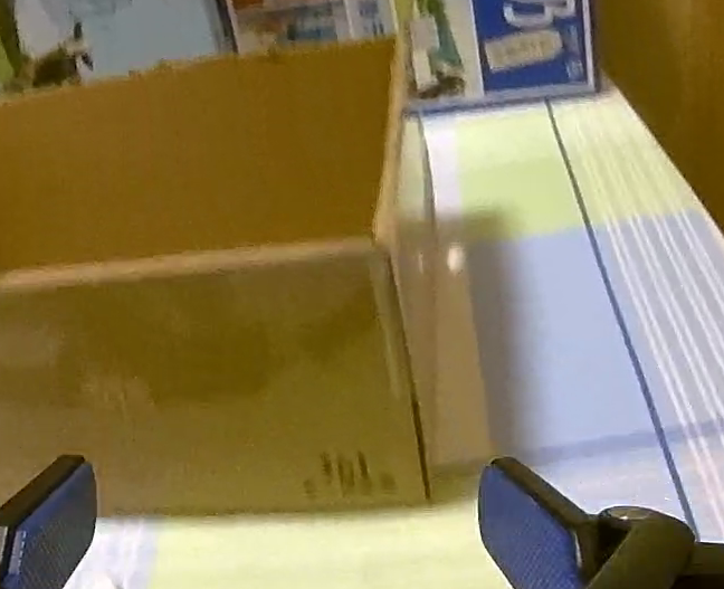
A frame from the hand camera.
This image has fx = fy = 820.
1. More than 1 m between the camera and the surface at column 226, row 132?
No
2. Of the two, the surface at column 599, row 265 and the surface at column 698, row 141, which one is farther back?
The surface at column 698, row 141
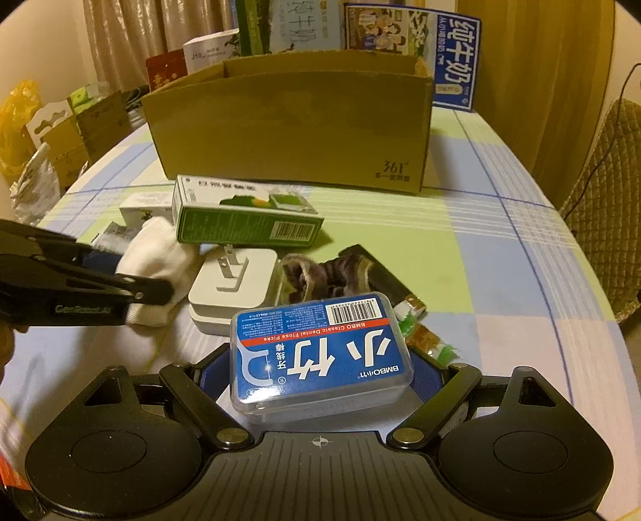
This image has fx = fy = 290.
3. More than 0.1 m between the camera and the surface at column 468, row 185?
Yes
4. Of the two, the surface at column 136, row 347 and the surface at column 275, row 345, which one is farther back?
The surface at column 136, row 347
